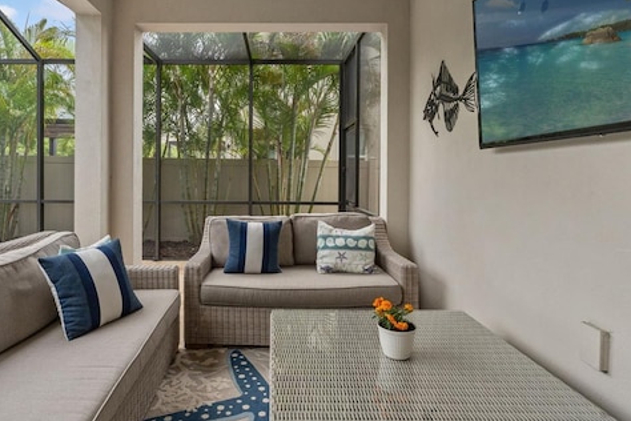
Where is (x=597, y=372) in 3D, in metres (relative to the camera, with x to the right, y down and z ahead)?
(0.95, 0.55, 1.51)

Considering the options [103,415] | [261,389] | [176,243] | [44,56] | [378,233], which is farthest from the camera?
[176,243]

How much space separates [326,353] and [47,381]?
1.02m

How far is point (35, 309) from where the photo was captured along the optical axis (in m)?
1.72

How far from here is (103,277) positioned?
1885 millimetres

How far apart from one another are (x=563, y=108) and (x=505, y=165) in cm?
54

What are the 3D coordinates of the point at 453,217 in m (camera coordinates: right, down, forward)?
(0.87, 0.04, 2.65)

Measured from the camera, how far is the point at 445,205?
277 centimetres

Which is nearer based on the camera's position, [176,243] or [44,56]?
[44,56]

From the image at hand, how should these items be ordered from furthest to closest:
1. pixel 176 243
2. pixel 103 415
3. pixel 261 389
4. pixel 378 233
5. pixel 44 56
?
pixel 176 243 → pixel 44 56 → pixel 378 233 → pixel 261 389 → pixel 103 415

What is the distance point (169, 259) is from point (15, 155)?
7.16ft

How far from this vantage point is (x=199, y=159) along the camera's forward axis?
4.99 metres

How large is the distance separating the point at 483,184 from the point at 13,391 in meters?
2.28

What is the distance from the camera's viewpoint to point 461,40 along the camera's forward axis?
2.46m

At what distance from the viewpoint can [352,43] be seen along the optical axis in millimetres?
4519

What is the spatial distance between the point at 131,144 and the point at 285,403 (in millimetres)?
2813

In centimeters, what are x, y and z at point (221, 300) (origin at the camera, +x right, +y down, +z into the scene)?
(-64, 60, 262)

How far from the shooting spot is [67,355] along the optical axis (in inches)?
61.2

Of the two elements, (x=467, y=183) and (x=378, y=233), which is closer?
(x=467, y=183)

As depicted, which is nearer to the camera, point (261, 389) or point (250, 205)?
point (261, 389)

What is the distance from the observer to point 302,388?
1.33m

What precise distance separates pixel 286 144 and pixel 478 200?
317cm

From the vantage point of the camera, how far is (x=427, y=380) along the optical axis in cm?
144
